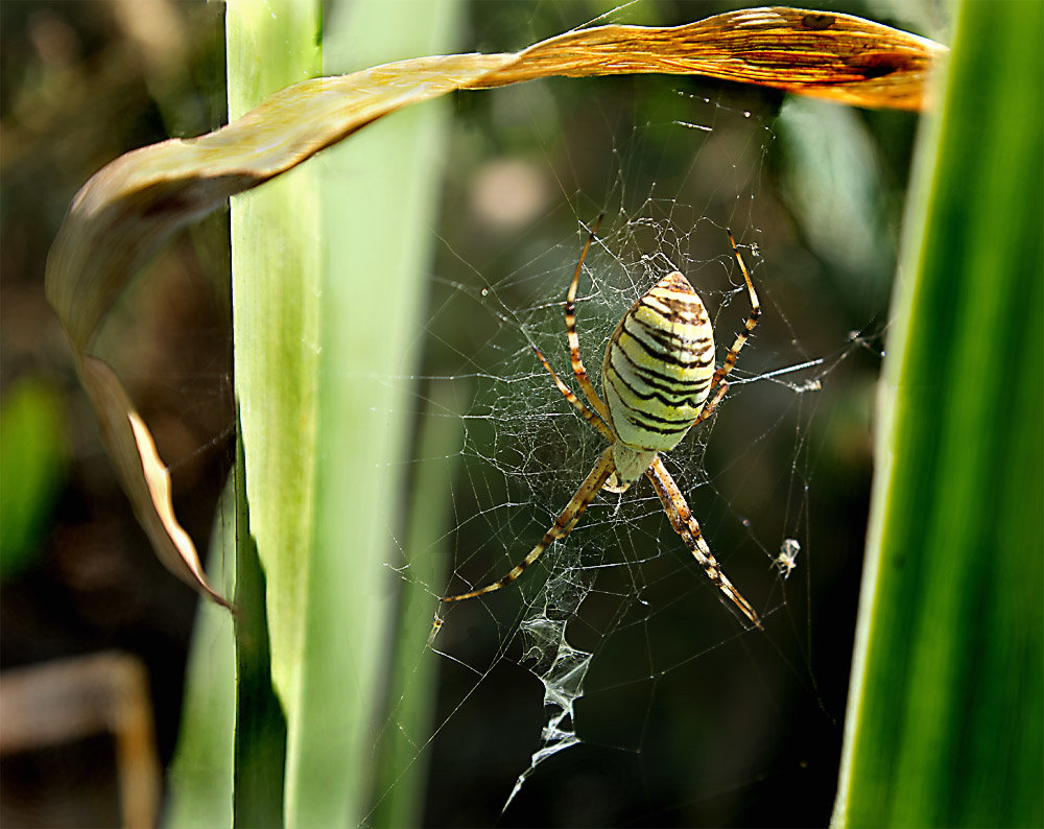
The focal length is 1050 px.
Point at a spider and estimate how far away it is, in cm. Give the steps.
Pixel: (645, 407)
Endpoints: (504, 586), (727, 232)
Span in the image = √((727 - 504)² + (586 - 232)²) = 418 px
Physical span ≈ 3.2 cm
Depth = focal length × physical span / span in the image = 1050 × 3.2 / 418 = 8.0 cm
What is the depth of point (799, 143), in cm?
8.8
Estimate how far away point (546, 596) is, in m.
0.10
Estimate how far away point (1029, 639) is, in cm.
4.4
